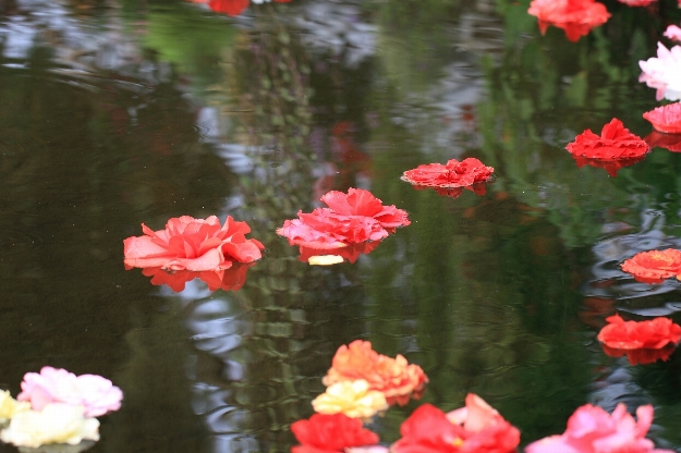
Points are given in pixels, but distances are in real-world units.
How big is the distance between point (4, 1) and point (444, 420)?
2554 mm

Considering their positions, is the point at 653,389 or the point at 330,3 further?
the point at 330,3

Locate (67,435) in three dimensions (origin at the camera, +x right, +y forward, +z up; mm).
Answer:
(-337, 1554, -257)

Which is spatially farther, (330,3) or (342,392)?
(330,3)

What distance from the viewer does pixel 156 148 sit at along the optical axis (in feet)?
8.30

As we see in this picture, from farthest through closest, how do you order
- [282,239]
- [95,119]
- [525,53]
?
[525,53] > [95,119] > [282,239]

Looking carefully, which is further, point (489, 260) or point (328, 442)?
point (489, 260)

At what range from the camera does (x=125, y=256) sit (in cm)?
203

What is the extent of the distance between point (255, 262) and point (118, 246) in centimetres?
23

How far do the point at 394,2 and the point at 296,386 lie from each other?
2.18 meters

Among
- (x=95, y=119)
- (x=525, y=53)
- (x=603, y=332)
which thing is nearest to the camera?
(x=603, y=332)

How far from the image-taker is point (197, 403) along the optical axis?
1656 millimetres

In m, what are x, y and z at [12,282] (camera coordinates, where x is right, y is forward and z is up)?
(-0.51, 1.96, -0.09)

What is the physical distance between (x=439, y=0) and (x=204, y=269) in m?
1.93

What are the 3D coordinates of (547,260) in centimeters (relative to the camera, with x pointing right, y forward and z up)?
(34, 206, -6)

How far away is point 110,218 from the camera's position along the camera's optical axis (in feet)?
7.20

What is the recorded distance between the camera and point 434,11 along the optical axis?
3602 millimetres

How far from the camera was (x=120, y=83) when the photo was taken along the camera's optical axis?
294 cm

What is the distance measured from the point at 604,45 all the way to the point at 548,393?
5.90 feet

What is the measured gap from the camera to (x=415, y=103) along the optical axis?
2.83 metres

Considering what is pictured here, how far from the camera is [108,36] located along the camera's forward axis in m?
3.32

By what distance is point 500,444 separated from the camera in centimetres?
148

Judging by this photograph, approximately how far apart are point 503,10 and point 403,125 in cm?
108
